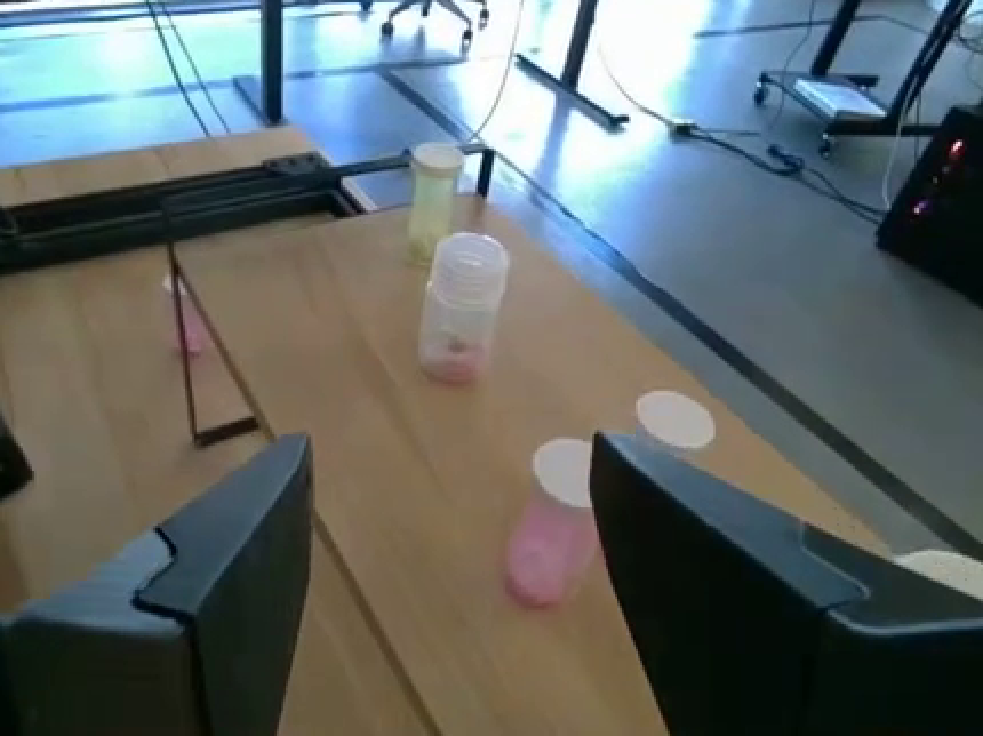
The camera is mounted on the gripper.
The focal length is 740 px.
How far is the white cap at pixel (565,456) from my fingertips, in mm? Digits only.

131

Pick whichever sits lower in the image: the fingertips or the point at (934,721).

the point at (934,721)

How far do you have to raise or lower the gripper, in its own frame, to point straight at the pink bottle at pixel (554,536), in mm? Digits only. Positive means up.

-84

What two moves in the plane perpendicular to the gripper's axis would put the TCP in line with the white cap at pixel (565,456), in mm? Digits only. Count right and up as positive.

43, -61

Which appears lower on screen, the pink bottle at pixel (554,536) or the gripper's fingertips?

the pink bottle at pixel (554,536)

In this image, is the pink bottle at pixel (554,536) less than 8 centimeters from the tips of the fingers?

no

